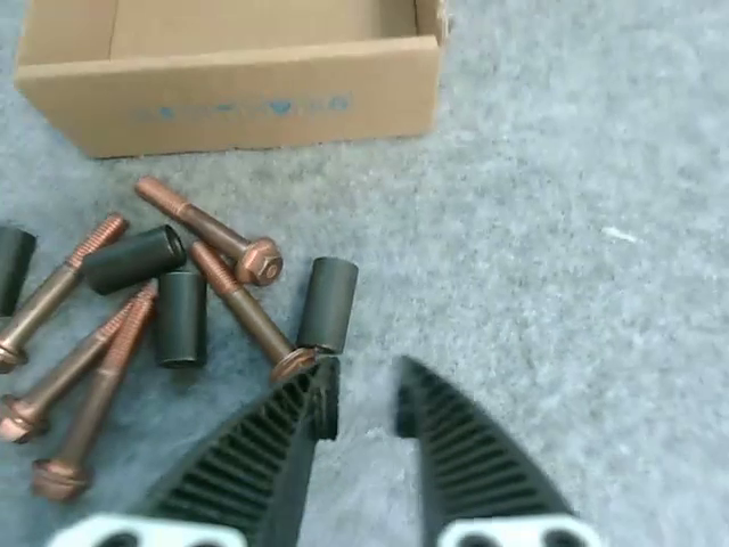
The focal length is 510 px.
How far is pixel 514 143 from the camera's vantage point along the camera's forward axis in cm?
22.0

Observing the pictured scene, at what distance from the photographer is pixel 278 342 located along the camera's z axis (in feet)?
0.62

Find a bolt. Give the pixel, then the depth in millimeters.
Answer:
(245, 310), 194 millimeters

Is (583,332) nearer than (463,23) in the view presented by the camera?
Yes

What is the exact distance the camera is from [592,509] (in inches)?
6.86

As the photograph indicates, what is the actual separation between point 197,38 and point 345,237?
0.408 feet

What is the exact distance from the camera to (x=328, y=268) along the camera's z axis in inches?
7.47

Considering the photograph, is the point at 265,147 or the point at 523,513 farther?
the point at 265,147

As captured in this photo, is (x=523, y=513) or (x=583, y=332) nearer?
(x=523, y=513)

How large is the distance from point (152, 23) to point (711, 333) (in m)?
0.28

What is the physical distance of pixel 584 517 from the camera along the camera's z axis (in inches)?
6.84

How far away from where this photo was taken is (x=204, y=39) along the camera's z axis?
0.795 ft

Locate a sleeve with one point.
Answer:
(329, 303)

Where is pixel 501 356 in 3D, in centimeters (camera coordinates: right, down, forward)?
(4.6, 3.0, 19.2)

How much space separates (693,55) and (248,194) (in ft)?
0.68

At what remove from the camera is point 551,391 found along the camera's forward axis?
0.19 m

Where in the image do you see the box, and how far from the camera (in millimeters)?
(229,94), 189 millimeters

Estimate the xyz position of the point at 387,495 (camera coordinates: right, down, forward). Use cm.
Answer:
(0.3, 7.7, 17.9)

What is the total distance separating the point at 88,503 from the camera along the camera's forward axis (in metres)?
0.18

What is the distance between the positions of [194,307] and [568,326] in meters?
0.14
